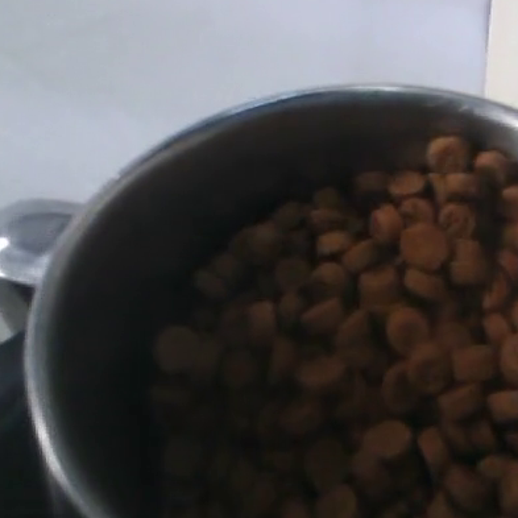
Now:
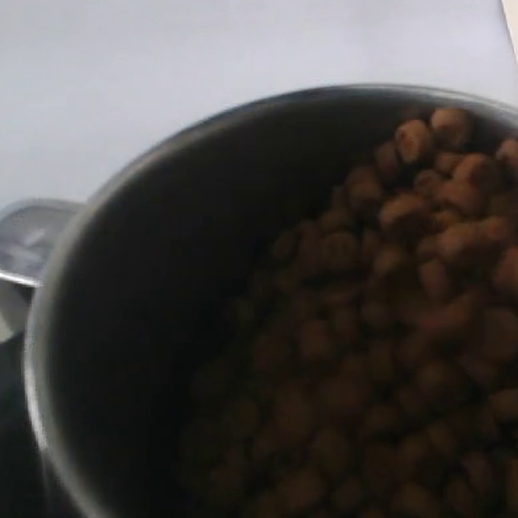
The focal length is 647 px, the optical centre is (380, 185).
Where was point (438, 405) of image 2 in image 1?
on the gripper
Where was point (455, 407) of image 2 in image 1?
on the gripper
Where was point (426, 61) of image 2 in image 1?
[408, 30]
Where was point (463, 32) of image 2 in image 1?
[449, 15]
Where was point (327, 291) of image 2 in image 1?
moved
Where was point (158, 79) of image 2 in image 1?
out of view
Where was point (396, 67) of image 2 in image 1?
[379, 25]
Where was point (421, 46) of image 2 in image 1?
[408, 14]
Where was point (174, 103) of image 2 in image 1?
out of view
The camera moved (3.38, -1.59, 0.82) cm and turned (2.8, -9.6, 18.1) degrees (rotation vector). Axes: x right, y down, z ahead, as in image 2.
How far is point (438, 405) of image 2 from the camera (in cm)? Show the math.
Match in image 1: it moves with the camera, so can't triangulate
Estimated depth ≈ 7.8 cm
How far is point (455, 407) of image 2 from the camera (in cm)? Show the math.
Match in image 1: it moves with the camera, so can't triangulate
Estimated depth ≈ 7.7 cm
